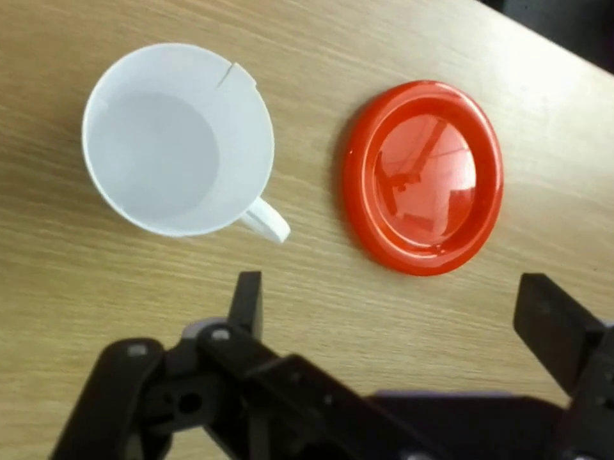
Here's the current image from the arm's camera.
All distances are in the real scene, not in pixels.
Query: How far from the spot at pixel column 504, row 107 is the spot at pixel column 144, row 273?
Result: 28.6 cm
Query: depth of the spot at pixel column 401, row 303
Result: 32.6 cm
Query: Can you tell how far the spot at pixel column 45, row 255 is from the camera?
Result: 23.1 cm
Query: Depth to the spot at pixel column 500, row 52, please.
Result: 35.5 cm
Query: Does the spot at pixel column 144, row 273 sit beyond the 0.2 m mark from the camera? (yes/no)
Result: yes
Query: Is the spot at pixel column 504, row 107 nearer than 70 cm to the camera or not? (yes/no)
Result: yes
